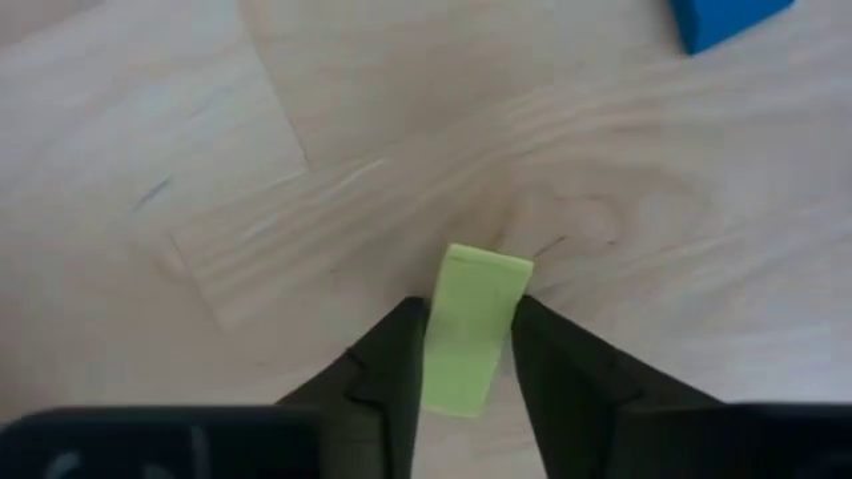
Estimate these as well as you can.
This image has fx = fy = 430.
Numbering the items starting from the image's right edge, which gets number 1, the green eraser at (x=483, y=277) or the blue eraser at (x=711, y=19)? -> the blue eraser
Which way would you flick the green eraser at (x=483, y=277), left or right from the camera's view, to widen its gap to the blue eraser at (x=711, y=19)? -> left
In a Cartesian frame with y pointing up over the image, would subtracting the y of the blue eraser at (x=711, y=19) from the y of the green eraser at (x=483, y=277) give a negative or positive number? -> negative
